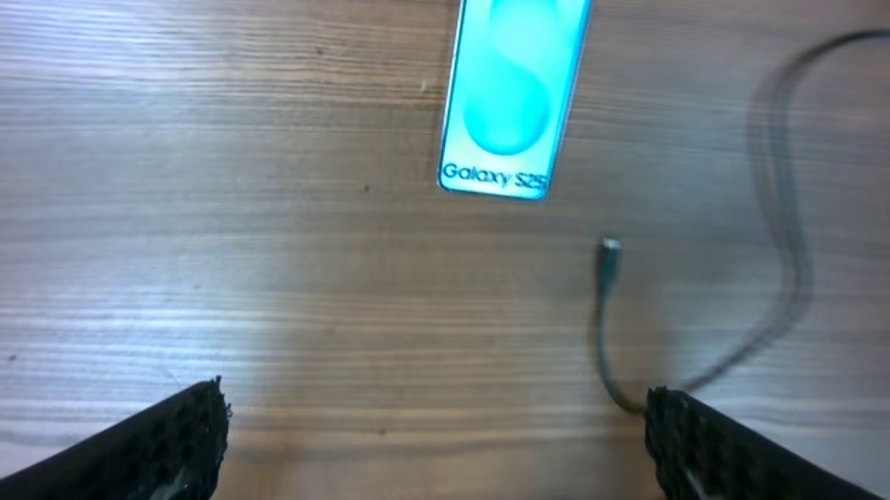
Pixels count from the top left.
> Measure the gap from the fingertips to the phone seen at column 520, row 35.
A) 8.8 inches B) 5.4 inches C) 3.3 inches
A
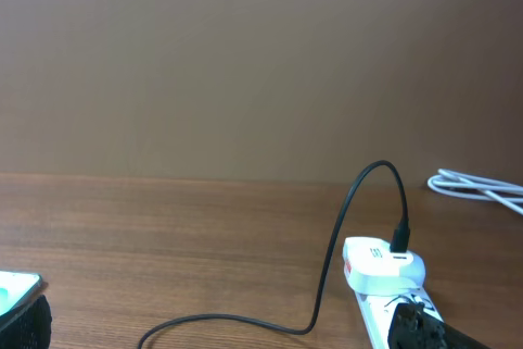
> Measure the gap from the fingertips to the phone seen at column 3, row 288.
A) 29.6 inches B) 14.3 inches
B
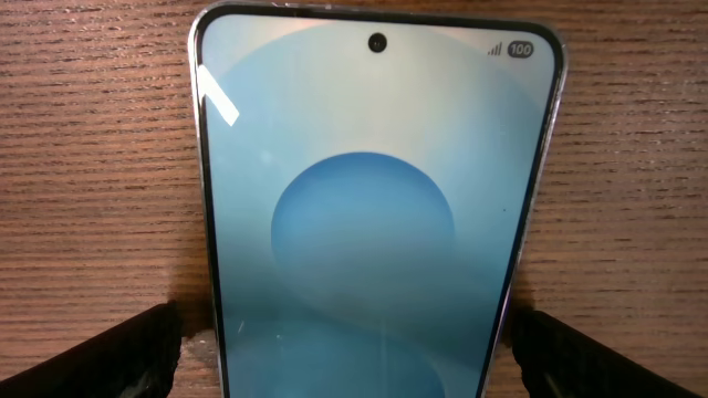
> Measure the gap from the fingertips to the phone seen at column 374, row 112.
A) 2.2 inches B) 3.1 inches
A
